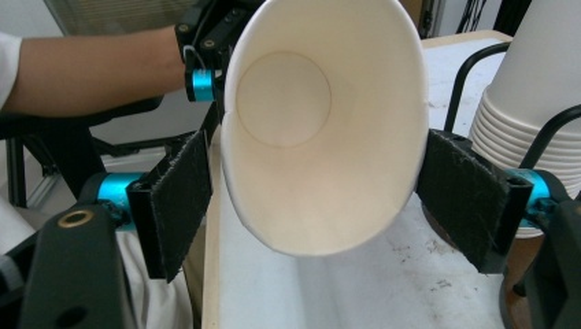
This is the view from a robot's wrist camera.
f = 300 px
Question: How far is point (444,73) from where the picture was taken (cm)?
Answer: approximately 45.6 cm

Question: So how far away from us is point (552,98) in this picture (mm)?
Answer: approximately 162 mm

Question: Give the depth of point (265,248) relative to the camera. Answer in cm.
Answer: approximately 25.1 cm

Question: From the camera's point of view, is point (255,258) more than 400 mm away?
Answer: no

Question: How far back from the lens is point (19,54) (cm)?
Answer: approximately 30.0 cm

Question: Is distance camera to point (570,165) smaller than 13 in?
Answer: yes

